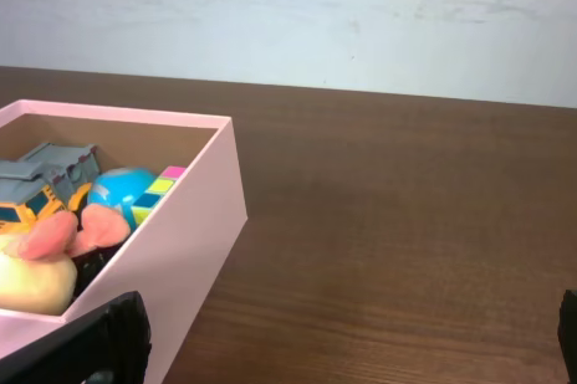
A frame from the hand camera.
Should the TCP slide left or right to align with the toy seen at [39, 185]? Looks like left.
What's the approach-axis offset to the toy seen at [39, 185] from the fingertips? Still 19.0 centimeters.
